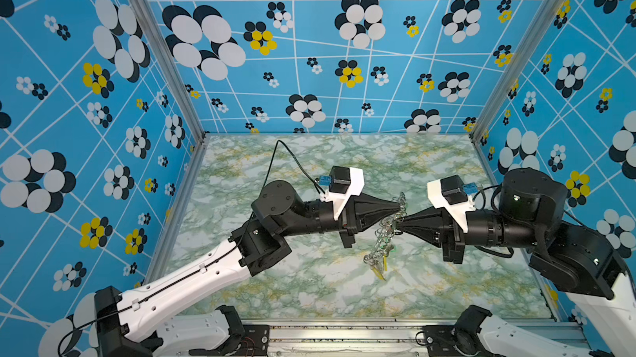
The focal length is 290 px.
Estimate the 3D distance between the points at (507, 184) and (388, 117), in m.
0.829
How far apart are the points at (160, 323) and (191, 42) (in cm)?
84.3
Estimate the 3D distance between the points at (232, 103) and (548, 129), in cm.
108.2
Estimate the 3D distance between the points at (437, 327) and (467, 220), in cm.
48.3
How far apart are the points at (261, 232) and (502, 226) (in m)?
0.378
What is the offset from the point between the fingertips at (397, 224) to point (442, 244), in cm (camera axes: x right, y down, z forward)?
7.1, 3.1, -1.8
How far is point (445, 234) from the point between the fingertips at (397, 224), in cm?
8.0
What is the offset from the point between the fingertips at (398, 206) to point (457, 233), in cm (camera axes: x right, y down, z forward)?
7.8, 3.4, -4.1
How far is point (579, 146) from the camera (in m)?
0.768
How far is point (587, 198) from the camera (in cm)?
75.2
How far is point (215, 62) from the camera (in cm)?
100.0
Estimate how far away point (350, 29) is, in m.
0.917
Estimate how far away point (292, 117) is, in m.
1.204
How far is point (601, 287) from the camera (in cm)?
35.6
